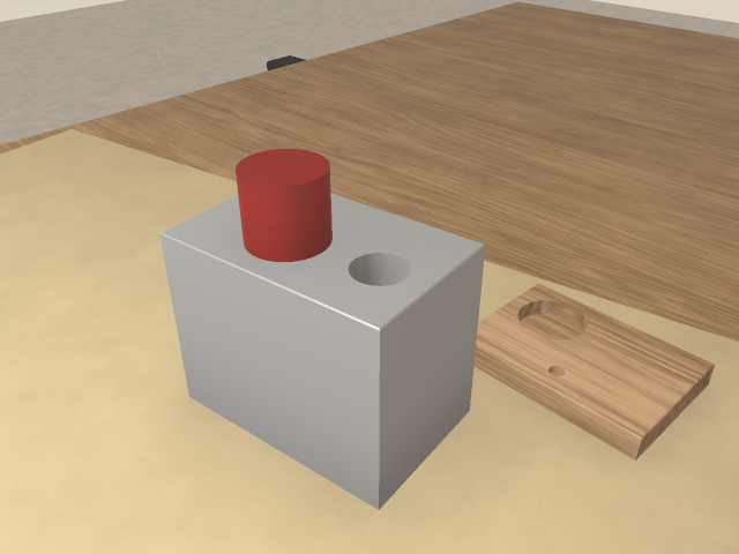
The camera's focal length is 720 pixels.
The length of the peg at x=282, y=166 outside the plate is 2.8 cm.
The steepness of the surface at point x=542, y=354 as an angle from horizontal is 0 degrees.
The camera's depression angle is 32 degrees.
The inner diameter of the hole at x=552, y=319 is 3.1 cm.
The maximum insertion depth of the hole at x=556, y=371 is 0.3 cm.
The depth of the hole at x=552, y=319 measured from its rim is 0.8 cm.
